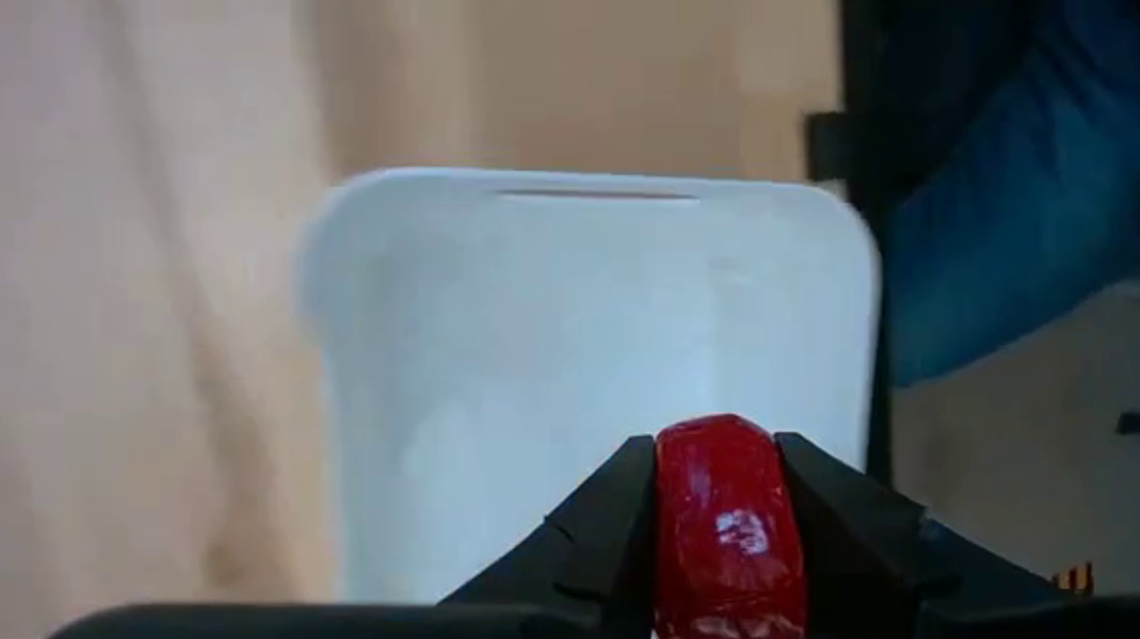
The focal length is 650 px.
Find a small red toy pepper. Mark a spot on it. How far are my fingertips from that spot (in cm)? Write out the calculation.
Where the fingertips would meet: at (709, 476), depth: about 11.0 cm
Small red toy pepper: at (726, 537), depth: about 8.2 cm
Ahead = object depth - fingertip depth = 8.2 - 11.0 = -2.8 cm
Right of the fingertips: about 0.0 cm
Down from the fingertips: about 0.3 cm
Distance = sqrt(ahead^2 + right^2 + down^2) = sqrt((-2.8)^2 + 0.0^2 + 0.3^2) = 2.8 cm
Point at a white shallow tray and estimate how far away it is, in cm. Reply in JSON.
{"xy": [503, 356], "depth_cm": 22.9}
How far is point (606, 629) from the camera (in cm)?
6.1
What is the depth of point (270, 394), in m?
0.20
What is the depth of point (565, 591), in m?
0.06
